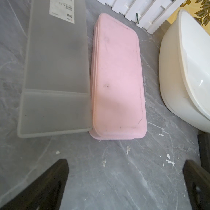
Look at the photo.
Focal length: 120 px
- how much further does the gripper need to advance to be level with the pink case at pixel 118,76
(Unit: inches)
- I'd say 4.8 in.
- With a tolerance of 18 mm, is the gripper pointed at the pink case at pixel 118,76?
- no
